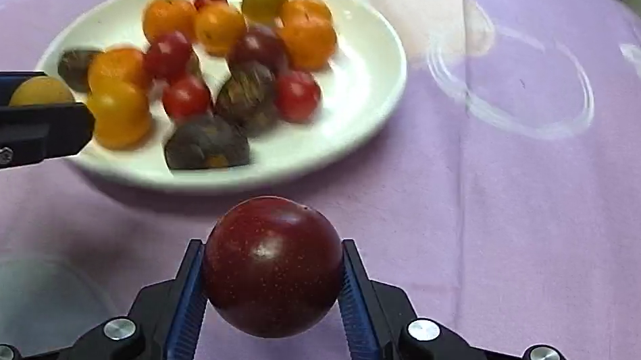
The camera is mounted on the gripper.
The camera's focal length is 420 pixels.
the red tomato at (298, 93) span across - 3 cm.
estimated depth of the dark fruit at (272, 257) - 10 cm.
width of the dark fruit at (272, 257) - 4 cm.
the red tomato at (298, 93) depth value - 24 cm.
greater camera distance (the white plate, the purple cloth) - The white plate.
